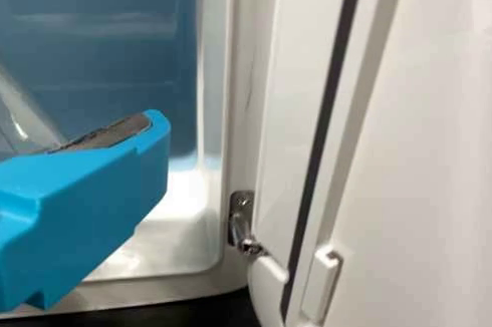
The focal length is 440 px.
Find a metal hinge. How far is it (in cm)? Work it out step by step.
Pixel: (241, 239)
Endpoints: (235, 192), (249, 256)
Span in the image = sqrt((249 - 235)^2 + (256 - 192)^2) = 66 px
Actual span: about 2.9 cm
Depth = focal length * actual span / span in the image = 440 * 2.9 / 66 = 19.3 cm
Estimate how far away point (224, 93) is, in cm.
16.5
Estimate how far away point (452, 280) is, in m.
0.116
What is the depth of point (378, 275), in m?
0.140
